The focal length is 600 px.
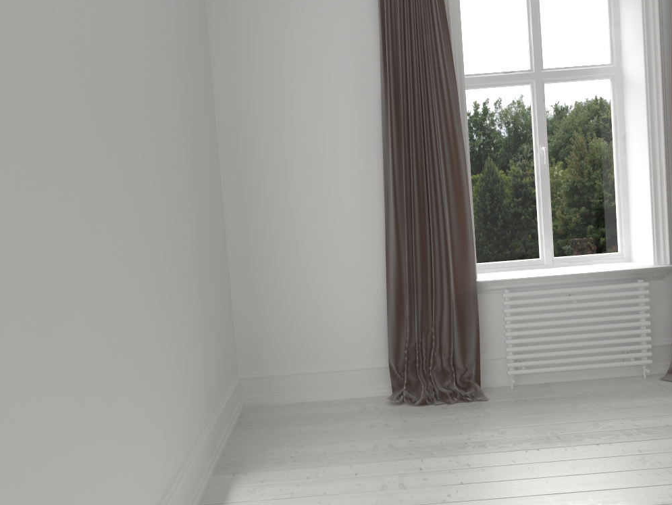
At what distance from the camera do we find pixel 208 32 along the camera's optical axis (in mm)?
3615

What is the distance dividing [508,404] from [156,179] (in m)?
2.29

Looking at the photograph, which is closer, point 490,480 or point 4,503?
point 4,503

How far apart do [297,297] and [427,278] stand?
31.8 inches

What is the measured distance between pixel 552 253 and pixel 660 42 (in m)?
1.44

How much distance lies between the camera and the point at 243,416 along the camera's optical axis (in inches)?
139

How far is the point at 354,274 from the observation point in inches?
146

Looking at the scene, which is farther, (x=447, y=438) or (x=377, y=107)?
(x=377, y=107)

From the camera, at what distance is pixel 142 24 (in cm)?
227

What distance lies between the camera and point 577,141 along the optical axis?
4.02 meters

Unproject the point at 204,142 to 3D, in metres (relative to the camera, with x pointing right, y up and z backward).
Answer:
(-0.71, 0.60, -3.27)

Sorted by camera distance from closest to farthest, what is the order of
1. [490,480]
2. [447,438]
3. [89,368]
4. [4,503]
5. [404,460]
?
[4,503]
[89,368]
[490,480]
[404,460]
[447,438]

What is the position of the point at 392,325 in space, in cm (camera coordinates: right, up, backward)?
(35, -44, -364)

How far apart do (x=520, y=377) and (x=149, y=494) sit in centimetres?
251

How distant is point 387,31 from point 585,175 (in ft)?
5.50

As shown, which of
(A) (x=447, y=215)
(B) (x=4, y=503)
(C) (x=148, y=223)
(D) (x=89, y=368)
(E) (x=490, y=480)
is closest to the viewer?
(B) (x=4, y=503)

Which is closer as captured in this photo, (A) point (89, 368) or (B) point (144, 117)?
(A) point (89, 368)

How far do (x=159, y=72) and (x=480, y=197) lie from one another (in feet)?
7.71

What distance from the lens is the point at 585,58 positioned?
13.1ft

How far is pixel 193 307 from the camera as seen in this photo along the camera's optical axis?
8.94ft

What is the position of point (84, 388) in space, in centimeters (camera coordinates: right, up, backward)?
(-64, -34, -152)

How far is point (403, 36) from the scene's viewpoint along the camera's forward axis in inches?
139

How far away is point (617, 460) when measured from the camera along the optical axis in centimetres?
257
